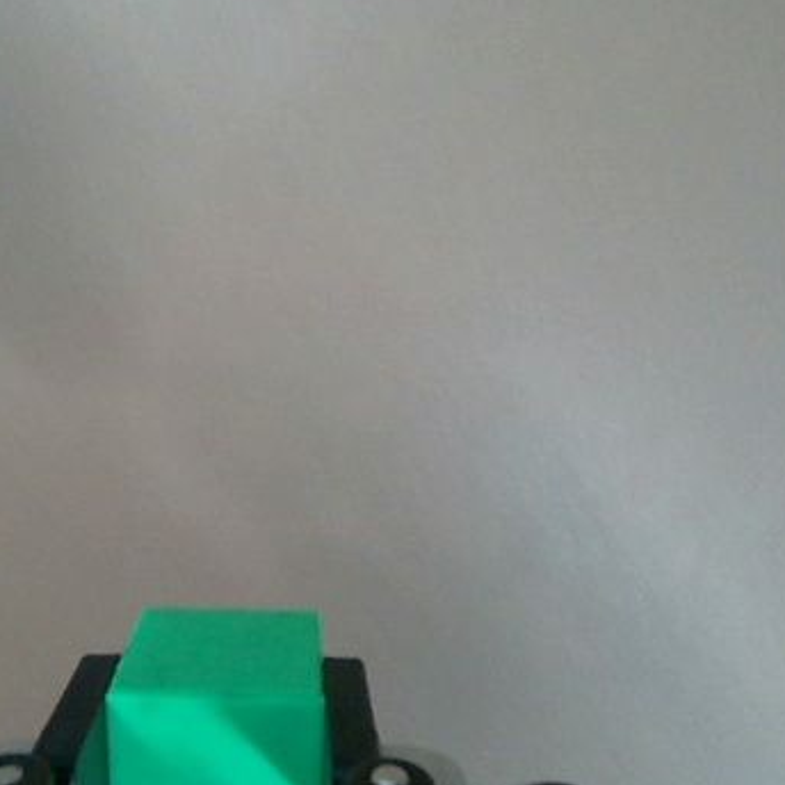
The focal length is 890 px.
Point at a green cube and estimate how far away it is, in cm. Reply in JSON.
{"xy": [215, 699], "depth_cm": 13.4}
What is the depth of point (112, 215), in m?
0.274
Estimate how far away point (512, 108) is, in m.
0.262
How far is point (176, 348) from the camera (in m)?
0.286
